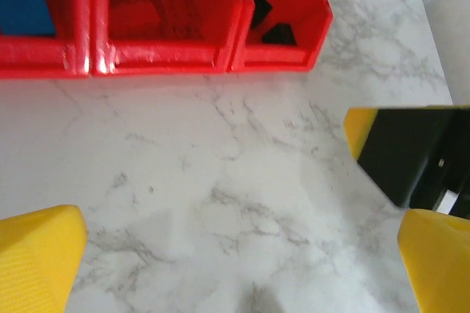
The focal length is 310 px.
Vertically, in the tool's frame, how far is it from the tool tip's line to the blue lego at (20, 7)? Report lengths in cm.
Up: 3.9 cm.

Is the blue lego at (20, 7) right of the gripper or left of it?
Left.

What's the forward offset of the blue lego at (20, 7) from the fingertips along the tool axis? Report lengths in cm.
15.4 cm.

